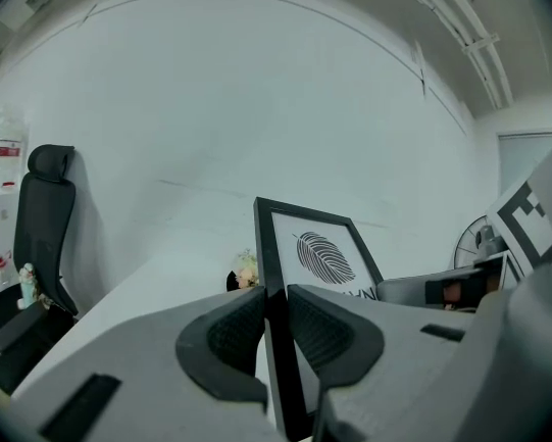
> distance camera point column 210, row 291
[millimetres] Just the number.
459
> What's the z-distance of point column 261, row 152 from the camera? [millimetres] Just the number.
518
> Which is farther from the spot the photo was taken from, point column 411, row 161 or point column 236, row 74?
point column 411, row 161
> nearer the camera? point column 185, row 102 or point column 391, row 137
point column 185, row 102
